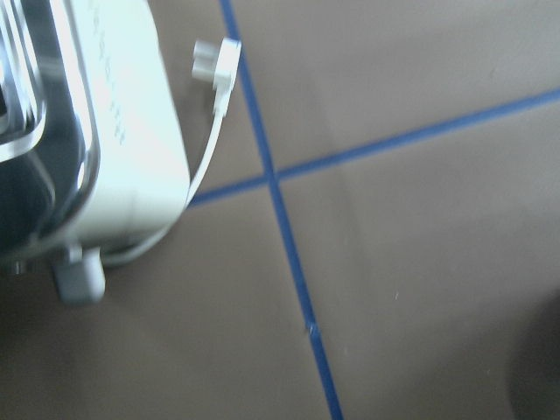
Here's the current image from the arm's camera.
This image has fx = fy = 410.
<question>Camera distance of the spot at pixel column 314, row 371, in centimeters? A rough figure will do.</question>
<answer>35</answer>
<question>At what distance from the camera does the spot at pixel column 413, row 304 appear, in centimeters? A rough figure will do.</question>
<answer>34</answer>
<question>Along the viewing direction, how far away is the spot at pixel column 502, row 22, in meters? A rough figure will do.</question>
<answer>0.34</answer>
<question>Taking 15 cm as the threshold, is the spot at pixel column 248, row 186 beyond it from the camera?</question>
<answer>Yes</answer>
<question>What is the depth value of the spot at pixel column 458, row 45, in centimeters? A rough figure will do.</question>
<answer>34</answer>
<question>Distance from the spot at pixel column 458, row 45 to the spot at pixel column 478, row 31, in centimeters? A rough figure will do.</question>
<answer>2</answer>
